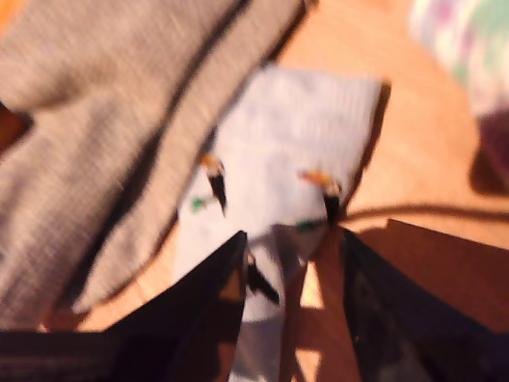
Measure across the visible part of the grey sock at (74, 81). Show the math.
True size ≈ 9.6 cm
Opposite edges: (0, 35), (197, 158)
Apparent size = √((197 - 0)² + (158 - 35)²) = 232 px
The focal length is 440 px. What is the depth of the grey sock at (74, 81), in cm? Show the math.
Distance = focal length · true size / apparent size = 440 · 9.6 / 232 = 18.2 cm
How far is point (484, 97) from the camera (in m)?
0.11
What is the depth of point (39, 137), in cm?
18.1
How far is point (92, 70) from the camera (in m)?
0.17
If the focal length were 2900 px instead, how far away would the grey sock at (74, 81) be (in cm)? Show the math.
Distance = focal length · true size / apparent size = 2900 · 9.6 / 232 = 120.0 cm
